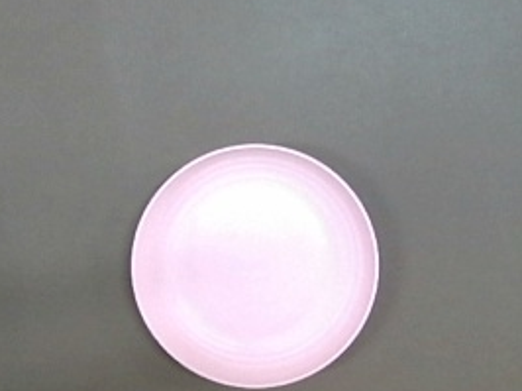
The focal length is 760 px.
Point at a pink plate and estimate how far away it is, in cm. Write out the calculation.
Location: (254, 260)
Opposite edges: (169, 180), (341, 352)
Size in the image = √((341 − 169)² + (352 − 180)²) = 243 px
Actual size ≈ 19.5 cm
Distance from the camera = focal length × actual size / size in the image = 760 × 19.5 / 243 = 61.0 cm
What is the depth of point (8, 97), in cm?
60.8
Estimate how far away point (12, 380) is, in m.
0.64
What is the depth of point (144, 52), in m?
0.61
